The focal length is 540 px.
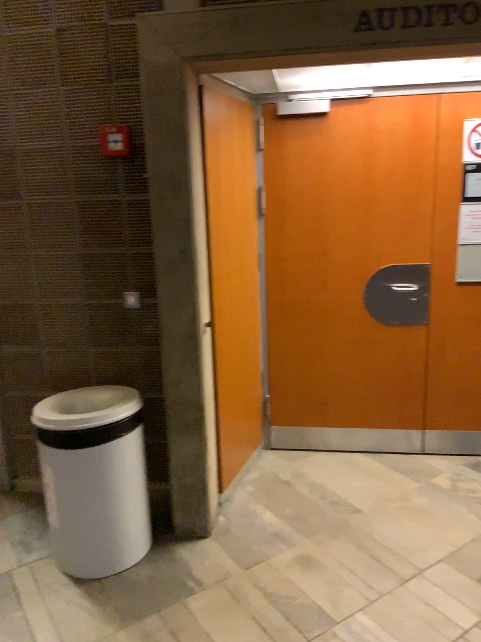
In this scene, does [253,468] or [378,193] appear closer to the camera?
[378,193]

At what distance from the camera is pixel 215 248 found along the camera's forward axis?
264cm

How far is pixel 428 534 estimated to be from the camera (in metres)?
2.50

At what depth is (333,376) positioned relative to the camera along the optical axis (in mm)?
3234

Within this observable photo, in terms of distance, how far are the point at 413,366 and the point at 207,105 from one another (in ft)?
6.10

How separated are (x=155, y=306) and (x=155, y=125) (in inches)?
32.9

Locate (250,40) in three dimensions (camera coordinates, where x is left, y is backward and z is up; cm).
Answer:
(-4, -202, 103)

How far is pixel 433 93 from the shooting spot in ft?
9.18

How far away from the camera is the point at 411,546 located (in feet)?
7.93

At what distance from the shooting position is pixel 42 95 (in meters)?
2.51

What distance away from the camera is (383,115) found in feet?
9.39

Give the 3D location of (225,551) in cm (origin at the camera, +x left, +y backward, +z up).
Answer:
(6, -242, -107)

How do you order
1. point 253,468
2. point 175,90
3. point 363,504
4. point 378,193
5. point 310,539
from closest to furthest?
point 175,90, point 310,539, point 363,504, point 378,193, point 253,468

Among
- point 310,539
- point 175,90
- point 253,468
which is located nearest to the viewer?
point 175,90

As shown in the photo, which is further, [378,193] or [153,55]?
[378,193]

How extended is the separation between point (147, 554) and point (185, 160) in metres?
1.72

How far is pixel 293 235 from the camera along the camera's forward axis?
10.1 ft

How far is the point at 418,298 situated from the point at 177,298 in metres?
1.47

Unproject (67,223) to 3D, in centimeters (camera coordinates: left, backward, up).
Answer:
(85, -264, 45)

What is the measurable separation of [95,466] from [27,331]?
96 centimetres

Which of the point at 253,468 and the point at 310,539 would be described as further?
the point at 253,468

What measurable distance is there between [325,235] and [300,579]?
69.6 inches

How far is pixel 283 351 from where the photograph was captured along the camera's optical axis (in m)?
3.23
